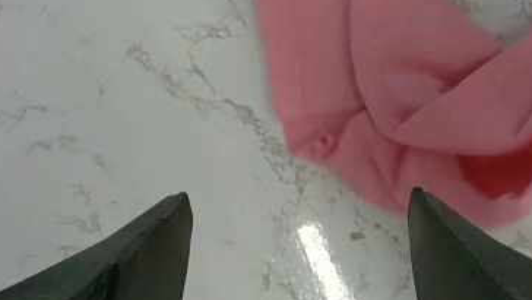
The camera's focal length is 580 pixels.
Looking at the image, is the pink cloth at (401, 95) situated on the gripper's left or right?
right

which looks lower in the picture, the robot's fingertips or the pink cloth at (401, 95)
the robot's fingertips

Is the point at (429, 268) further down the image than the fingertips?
yes

